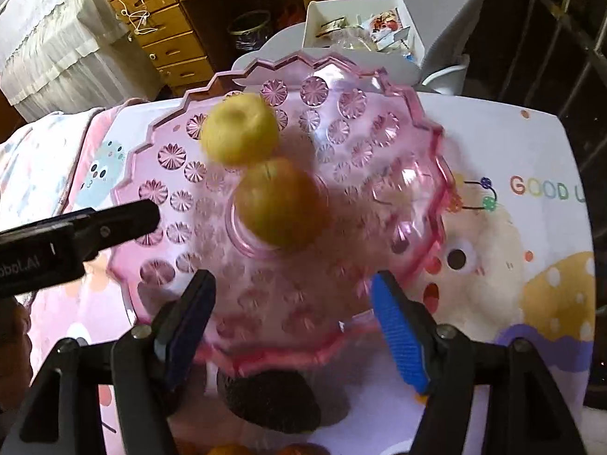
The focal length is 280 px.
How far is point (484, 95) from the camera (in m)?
0.652
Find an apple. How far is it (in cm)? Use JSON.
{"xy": [239, 130], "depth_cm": 22.6}
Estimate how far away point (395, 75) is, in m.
0.299
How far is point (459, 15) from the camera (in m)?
0.260
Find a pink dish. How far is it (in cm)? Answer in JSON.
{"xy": [360, 132], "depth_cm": 23.8}
